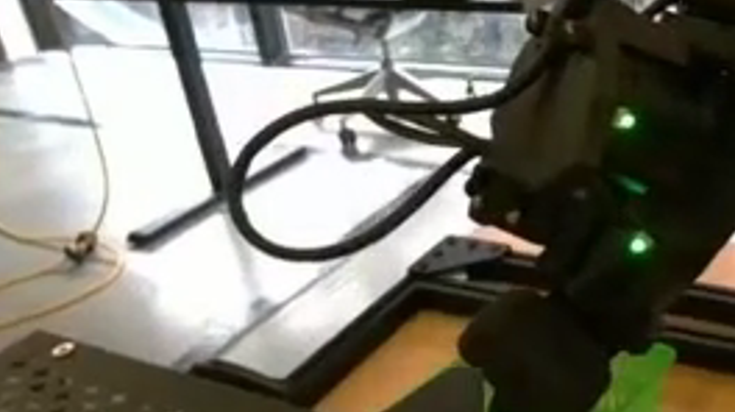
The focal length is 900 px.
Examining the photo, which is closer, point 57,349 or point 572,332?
point 572,332

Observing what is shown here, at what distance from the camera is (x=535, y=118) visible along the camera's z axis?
34.2 cm

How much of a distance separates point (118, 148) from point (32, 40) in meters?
1.469

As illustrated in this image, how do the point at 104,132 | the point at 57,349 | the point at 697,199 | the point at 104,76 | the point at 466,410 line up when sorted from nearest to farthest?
the point at 466,410
the point at 697,199
the point at 57,349
the point at 104,132
the point at 104,76

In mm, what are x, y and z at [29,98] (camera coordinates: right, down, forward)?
(-1474, -472, 4472)

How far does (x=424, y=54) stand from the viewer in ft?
12.134

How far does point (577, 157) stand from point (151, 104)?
3.964m

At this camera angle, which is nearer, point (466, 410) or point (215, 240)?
point (466, 410)

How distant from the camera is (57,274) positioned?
2.841 meters

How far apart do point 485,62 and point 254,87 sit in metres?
0.986

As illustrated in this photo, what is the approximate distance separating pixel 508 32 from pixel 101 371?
3.242 m

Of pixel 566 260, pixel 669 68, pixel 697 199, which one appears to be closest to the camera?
pixel 669 68

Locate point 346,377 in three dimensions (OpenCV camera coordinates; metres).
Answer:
(-0.012, 0.119, 0.639)

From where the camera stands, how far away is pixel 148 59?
4457 millimetres

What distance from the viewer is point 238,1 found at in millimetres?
2253

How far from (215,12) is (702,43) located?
3938mm

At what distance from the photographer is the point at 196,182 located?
332.2 cm

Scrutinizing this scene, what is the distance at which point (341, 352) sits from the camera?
64.4 cm

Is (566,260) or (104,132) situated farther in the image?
(104,132)

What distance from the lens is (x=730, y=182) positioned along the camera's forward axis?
0.351 meters

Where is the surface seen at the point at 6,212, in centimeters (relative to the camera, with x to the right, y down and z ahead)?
(-117.4, 3.1, 332.9)

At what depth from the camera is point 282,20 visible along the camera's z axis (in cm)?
395.6

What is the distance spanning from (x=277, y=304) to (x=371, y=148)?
1.048 m
